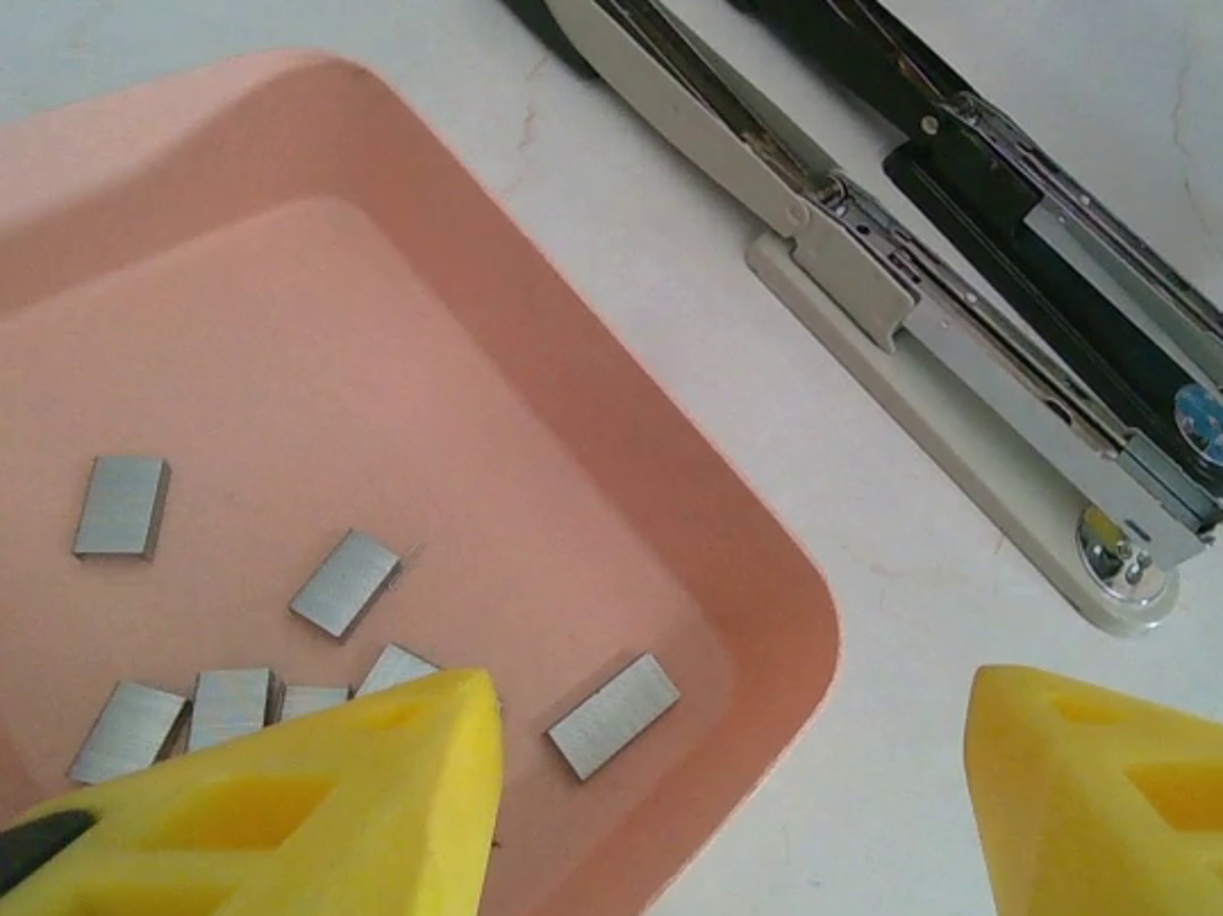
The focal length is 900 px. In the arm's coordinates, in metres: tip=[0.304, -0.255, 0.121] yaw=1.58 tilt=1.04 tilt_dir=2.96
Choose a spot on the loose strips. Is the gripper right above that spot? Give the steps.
Loose strips: pixel (342, 583)
Going straight down, the gripper lands at: (576, 821)
Gap right in the image ≈ -0.052 m
Gap up in the image ≈ 0.041 m
Image right, in the arm's axes = (cos(yaw), sin(yaw)) = (cos(1.58), sin(1.58)) = (-0.009, 1.000)
Image up, in the arm's axes = (-sin(yaw), cos(yaw)) = (-1.000, -0.009)
Move = gap right × image right + gap up × image up = -0.052 × (-0.009, 1.000) + 0.041 × (-1.000, -0.009) = (-0.041, -0.052) m
Target = tip + move = (0.304, -0.255) + (-0.041, -0.052) = (0.263, -0.307) m
Length of the move = √((-0.041)² + (-0.052)²) = 0.066 m
Lined up (within 0.02 m)? 0.066 ≥ 0.02, so no
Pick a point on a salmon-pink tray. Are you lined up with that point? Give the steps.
Salmon-pink tray: pixel (664, 410)
Going straight down, the gripper lands at: (576, 821)
Gap right in the image ≈ 0.006 m
Gap up in the image ≈ 0.072 m
Image right, in the arm's axes = (cos(yaw), sin(yaw)) = (cos(1.58), sin(1.58)) = (-0.009, 1.000)
Image up, in the arm's axes = (-sin(yaw), cos(yaw)) = (-1.000, -0.009)
Move = gap right × image right + gap up × image up = 0.006 × (-0.009, 1.000) + 0.072 × (-1.000, -0.009) = (-0.072, 0.005) m
Target = tip + move = (0.304, -0.255) + (-0.072, 0.005) = (0.232, -0.250) m
Length of the move = √((-0.072)² + 0.005²) = 0.072 m
Lined up (within 0.02 m)? 0.072 ≥ 0.02, so no
